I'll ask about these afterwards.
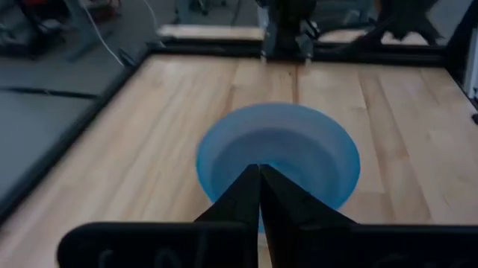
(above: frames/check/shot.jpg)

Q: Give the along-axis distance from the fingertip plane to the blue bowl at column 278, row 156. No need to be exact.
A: About 21 centimetres
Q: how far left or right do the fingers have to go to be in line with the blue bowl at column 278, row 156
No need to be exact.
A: Right by 4 centimetres
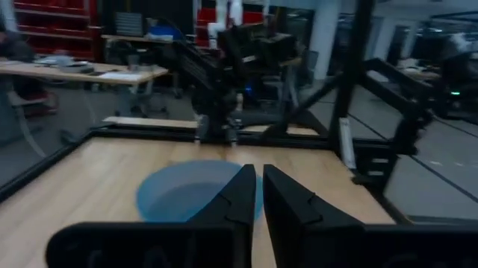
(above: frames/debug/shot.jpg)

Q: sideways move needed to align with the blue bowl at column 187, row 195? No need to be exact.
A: Left by 10 centimetres
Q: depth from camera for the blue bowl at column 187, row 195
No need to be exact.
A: About 38 centimetres
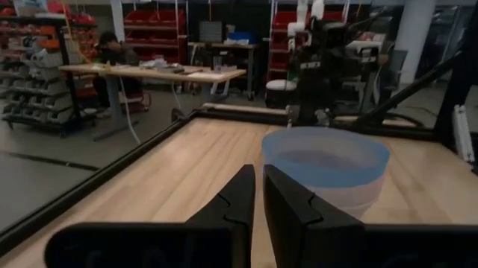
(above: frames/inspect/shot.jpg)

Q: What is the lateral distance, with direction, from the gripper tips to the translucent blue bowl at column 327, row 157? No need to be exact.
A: Right by 14 centimetres
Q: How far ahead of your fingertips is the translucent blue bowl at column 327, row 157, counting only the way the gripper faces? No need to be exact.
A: About 28 centimetres
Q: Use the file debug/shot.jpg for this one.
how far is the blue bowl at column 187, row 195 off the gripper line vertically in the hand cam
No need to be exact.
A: Down by 16 centimetres
